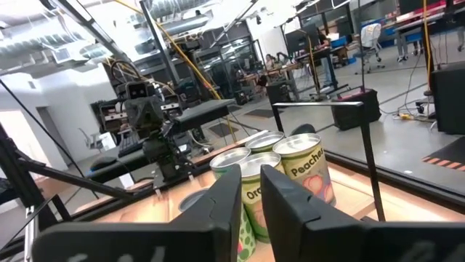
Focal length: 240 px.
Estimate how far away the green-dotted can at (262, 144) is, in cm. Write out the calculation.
Real size: about 6.3 cm
Edges: (251, 150), (284, 134)
Size in pixels = sqrt((284 - 251)^2 + (150 - 134)^2) = 37 px
Distance from the camera = focal length * real size / size in pixels = 240 * 6.3 / 37 = 40.9 cm
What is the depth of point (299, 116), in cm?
382.6
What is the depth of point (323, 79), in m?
4.524
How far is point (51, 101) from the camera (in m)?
4.639
